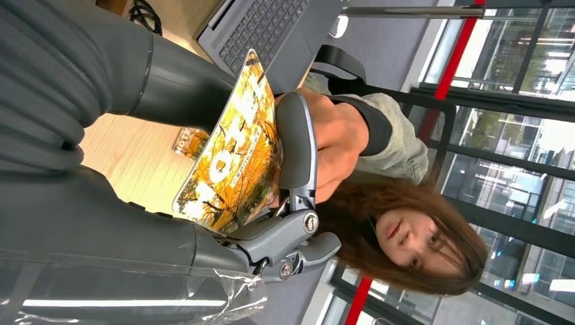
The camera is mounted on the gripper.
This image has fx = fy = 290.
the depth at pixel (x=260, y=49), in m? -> Pixel (x=260, y=49) sits about 0.535 metres away.
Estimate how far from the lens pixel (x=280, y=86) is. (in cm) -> Its depth is about 61.6 centimetres.
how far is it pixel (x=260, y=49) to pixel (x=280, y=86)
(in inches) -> It comes to 3.9 inches.
